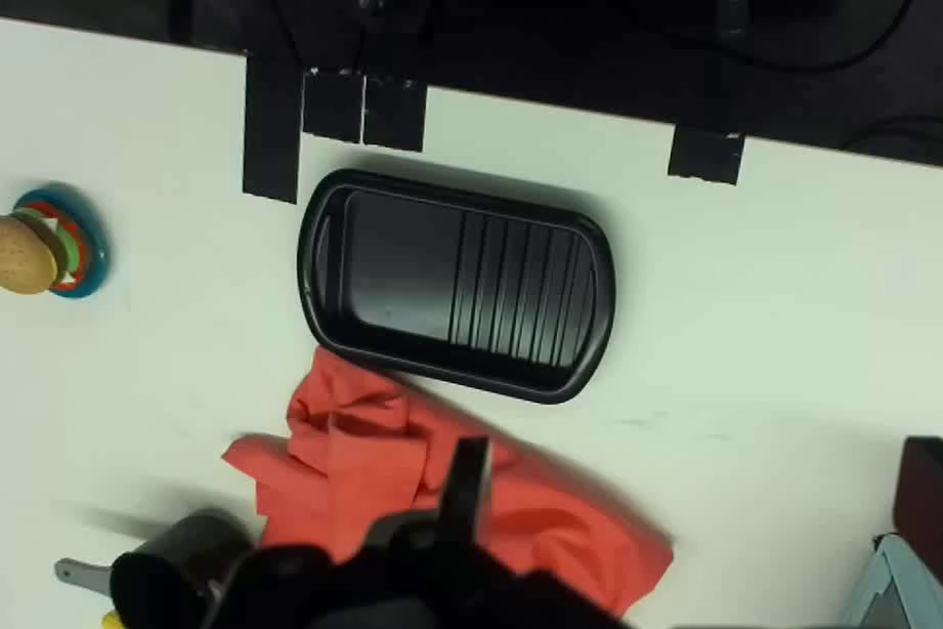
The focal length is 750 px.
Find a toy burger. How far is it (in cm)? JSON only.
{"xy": [39, 245], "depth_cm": 63.2}
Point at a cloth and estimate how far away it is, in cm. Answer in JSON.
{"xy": [541, 501], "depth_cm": 62.4}
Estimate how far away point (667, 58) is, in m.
1.278
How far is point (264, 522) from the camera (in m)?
0.736
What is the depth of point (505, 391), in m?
0.606
